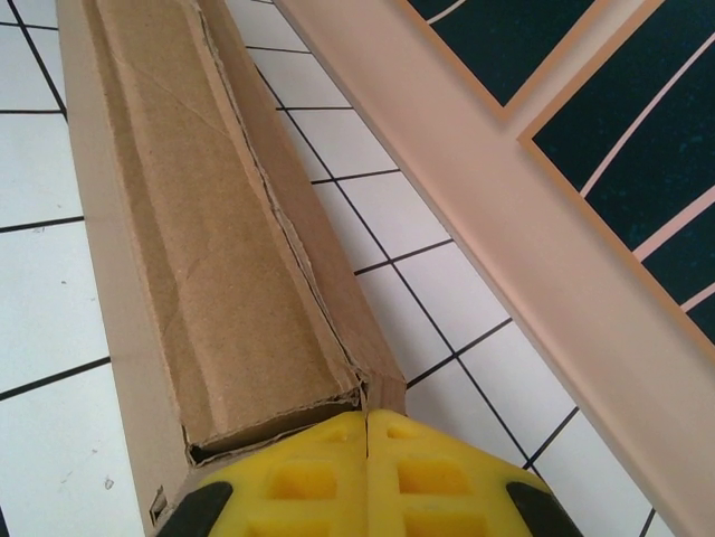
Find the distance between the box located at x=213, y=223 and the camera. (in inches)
5.3 inches or so.
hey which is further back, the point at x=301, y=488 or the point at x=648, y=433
It's the point at x=648, y=433.
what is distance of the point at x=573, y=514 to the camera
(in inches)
It's roughly 13.2 inches from the lens.
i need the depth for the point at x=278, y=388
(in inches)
It's about 4.2 inches away.
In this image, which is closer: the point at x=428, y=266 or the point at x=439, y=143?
The point at x=428, y=266 is closer to the camera.
